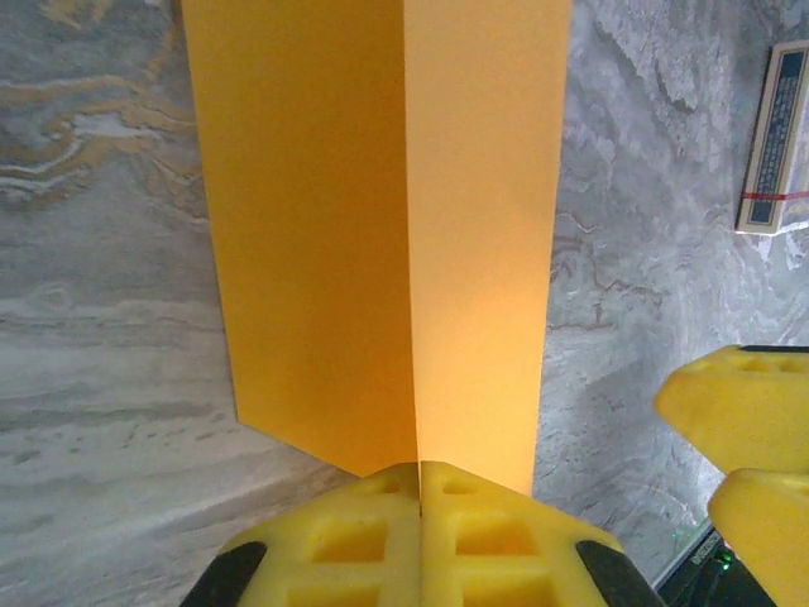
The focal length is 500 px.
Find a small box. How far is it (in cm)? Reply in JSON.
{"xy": [774, 208], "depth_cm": 24.2}
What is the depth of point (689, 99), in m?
0.19
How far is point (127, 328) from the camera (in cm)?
8.3
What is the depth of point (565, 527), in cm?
6.6
